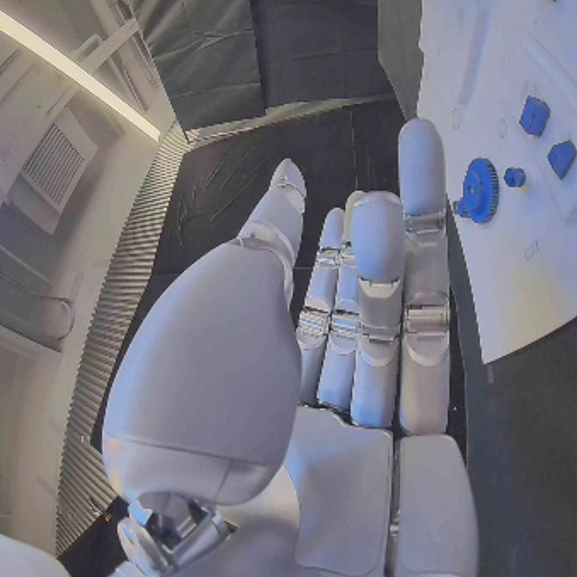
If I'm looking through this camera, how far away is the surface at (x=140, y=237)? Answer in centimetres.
137.8 centimetres
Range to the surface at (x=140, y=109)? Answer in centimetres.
210.2 centimetres
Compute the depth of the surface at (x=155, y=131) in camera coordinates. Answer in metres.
1.694 metres
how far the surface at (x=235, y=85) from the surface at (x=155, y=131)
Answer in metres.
1.136 metres
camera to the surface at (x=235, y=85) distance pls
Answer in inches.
42.2 inches
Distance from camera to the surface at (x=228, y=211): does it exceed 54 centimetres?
yep
